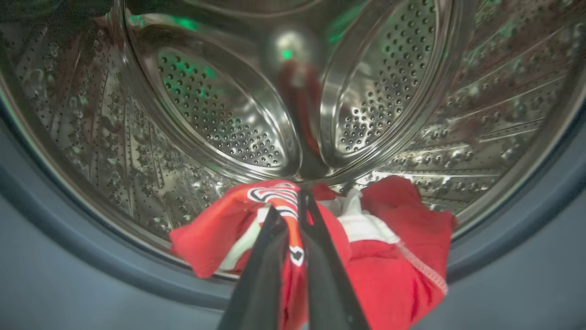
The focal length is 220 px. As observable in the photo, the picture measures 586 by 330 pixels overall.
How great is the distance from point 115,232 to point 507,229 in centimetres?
26.8

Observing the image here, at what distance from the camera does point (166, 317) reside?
0.501 ft

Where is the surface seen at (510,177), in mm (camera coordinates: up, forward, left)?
(-1, 143, -145)

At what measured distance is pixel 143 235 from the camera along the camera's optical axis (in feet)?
0.583

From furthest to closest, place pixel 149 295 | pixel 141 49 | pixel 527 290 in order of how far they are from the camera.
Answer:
pixel 141 49
pixel 149 295
pixel 527 290

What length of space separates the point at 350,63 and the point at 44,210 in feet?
1.278

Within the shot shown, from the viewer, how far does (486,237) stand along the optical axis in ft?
0.483

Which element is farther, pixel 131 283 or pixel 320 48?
pixel 320 48

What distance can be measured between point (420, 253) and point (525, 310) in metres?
0.061

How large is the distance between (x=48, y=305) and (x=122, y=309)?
40 millimetres

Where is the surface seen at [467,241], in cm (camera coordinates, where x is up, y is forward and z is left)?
(-4.7, 15.7, -12.6)

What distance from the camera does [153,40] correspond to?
0.335 m

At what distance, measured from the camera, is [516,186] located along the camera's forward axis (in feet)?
0.454

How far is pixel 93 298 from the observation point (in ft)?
0.424

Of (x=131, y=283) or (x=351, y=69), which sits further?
(x=351, y=69)

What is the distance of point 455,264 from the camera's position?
0.514 feet

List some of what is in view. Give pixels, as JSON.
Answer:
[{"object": "steel drum", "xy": [219, 115]}, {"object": "red clothes", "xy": [389, 256]}]

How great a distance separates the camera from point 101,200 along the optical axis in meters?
0.159
